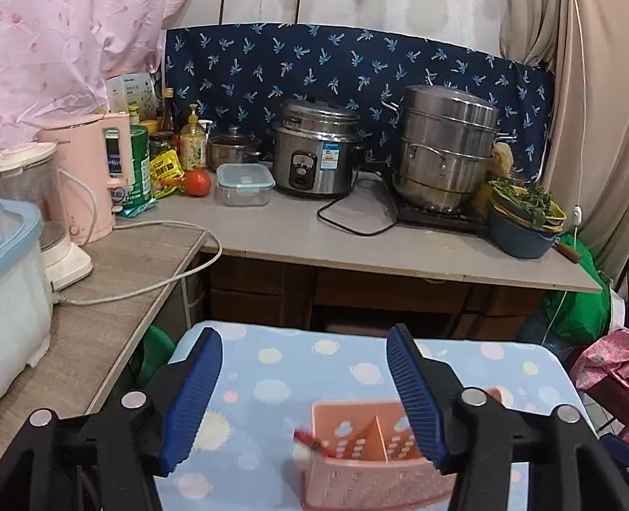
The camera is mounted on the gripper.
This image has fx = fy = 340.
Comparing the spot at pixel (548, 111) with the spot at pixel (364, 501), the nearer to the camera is the spot at pixel (364, 501).
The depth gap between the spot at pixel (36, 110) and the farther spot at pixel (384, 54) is 471 millimeters.
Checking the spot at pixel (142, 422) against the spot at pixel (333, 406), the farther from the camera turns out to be the spot at pixel (333, 406).
